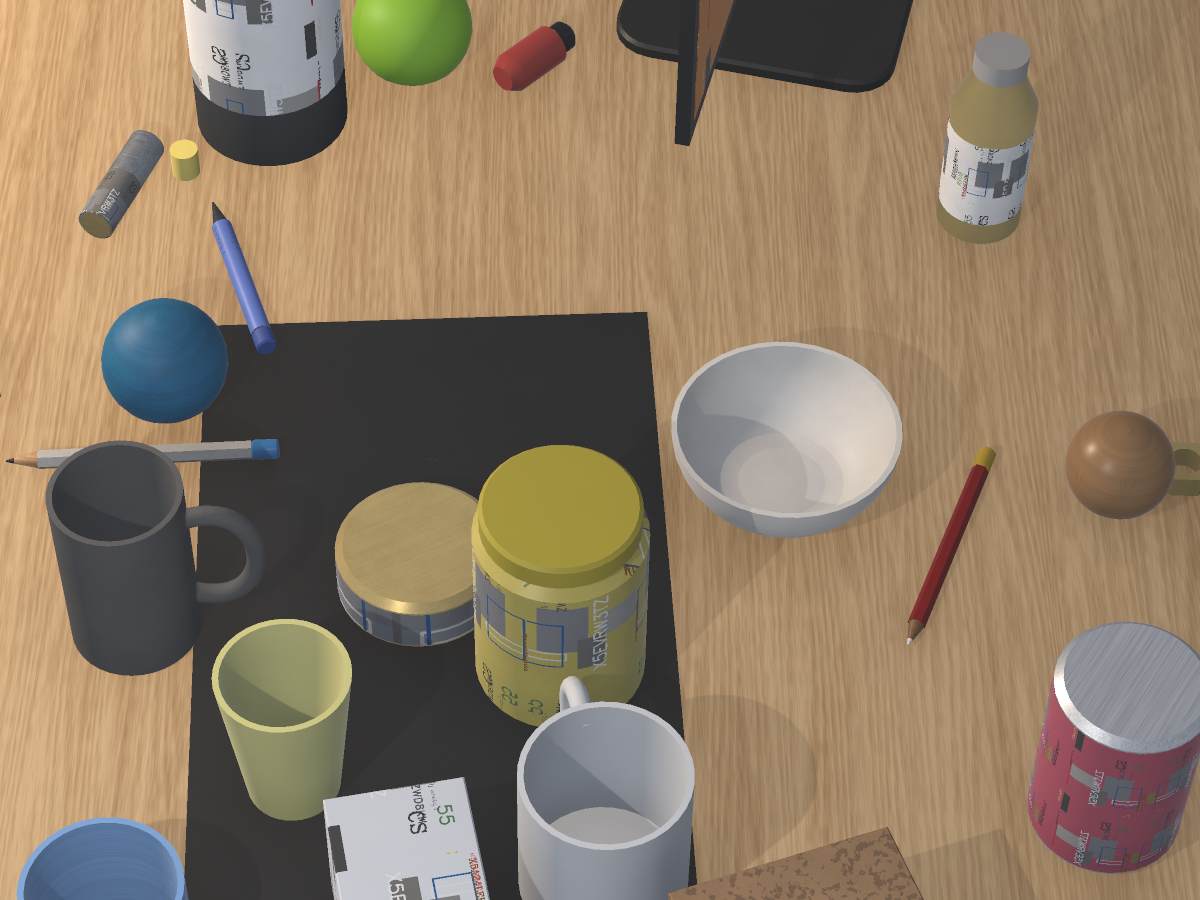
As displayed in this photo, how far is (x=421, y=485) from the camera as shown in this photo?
5.127 ft

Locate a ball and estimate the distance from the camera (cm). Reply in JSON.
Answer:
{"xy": [164, 360], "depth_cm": 158.4}

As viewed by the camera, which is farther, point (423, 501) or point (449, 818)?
point (423, 501)

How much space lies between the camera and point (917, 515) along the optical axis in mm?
1602

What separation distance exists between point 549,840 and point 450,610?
0.18 meters

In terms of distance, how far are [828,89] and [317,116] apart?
1.000ft

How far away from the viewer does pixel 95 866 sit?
1.40m

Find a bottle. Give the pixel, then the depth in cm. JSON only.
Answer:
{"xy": [988, 143], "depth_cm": 167.1}

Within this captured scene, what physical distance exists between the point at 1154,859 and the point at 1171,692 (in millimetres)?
106

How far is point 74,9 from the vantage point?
1848mm

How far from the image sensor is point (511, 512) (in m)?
1.43

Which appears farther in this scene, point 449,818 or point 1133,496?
point 1133,496

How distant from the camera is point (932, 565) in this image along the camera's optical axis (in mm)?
1573

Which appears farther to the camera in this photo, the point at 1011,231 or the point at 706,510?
the point at 1011,231

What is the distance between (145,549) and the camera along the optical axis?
1455 mm

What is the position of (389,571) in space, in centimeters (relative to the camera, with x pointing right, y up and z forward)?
(-10.5, -6.1, 152.6)

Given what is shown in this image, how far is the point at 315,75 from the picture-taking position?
172.6 centimetres

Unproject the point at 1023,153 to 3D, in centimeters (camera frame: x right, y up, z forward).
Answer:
(23.4, 16.4, 168.5)

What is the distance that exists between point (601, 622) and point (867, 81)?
494 millimetres
